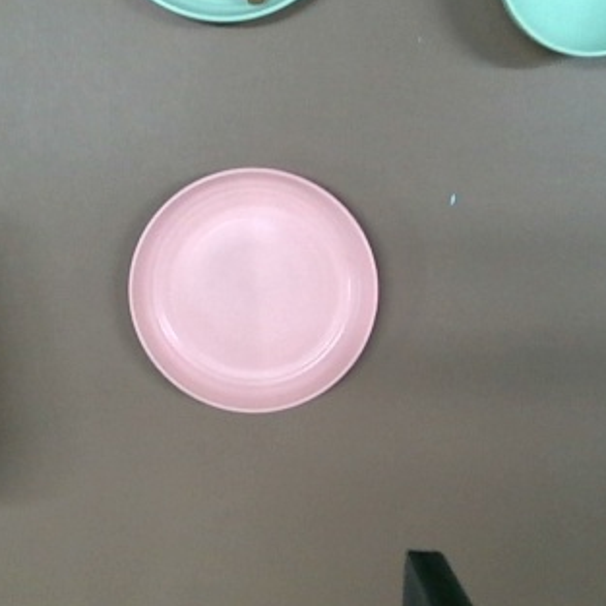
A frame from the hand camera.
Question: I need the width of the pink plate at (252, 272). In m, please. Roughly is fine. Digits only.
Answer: 0.20

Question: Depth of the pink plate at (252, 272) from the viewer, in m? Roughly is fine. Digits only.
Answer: 0.62

